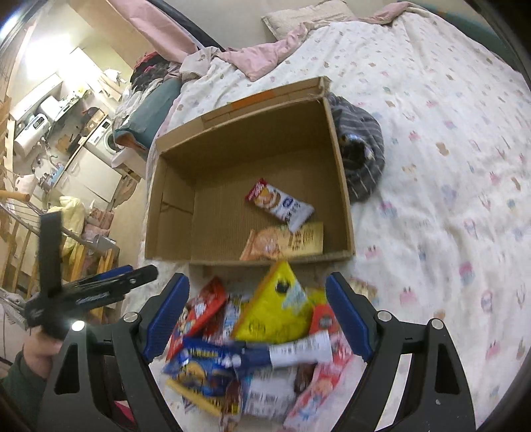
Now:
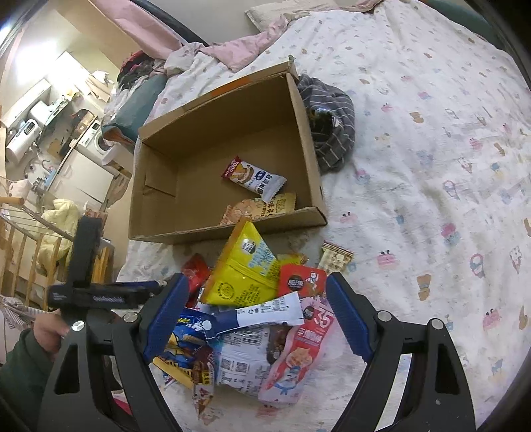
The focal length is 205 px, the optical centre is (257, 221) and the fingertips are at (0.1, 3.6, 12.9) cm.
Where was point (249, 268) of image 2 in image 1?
[282, 308]
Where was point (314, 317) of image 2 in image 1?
[339, 351]
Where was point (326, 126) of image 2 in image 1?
[354, 153]
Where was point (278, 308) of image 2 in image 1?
[310, 347]
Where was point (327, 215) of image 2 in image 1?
[354, 250]
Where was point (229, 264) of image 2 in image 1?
[262, 303]
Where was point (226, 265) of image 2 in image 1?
[258, 303]
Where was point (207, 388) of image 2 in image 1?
[234, 417]
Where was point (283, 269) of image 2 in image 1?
[315, 310]
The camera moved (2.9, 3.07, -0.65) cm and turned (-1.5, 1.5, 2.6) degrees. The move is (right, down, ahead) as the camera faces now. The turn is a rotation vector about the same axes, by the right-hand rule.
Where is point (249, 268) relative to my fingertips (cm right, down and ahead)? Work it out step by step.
In image 1: (282, 308)
Lens distortion: too large to triangulate
Estimated depth ≈ 18.4 cm
Right of the camera = (x − centre x) × depth ÷ focal length = (249 − 257) × 18.4 ÷ 205 = -0.7 cm
Down from the camera = (y − centre y) × depth ÷ focal length = (268 − 221) × 18.4 ÷ 205 = 4.2 cm
Offset = (right, down, depth) − fingertips = (-0.7, 4.2, 18.4) − (0.1, 3.6, 12.9) = (-0.8, 0.6, 5.5) cm
If I closed now, would that point be between the fingertips? no
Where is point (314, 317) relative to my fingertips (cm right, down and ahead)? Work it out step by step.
In image 1: (339, 351)
Lens distortion: too large to triangulate
Estimated depth ≈ 17.5 cm
Right of the camera ≈ 5.5 cm
Down from the camera ≈ 9.2 cm
Offset = (right, down, depth) − fingertips = (5.5, 9.2, 17.5) − (0.1, 3.6, 12.9) = (5.4, 5.6, 4.6) cm
If I closed now, would that point be between the fingertips? no
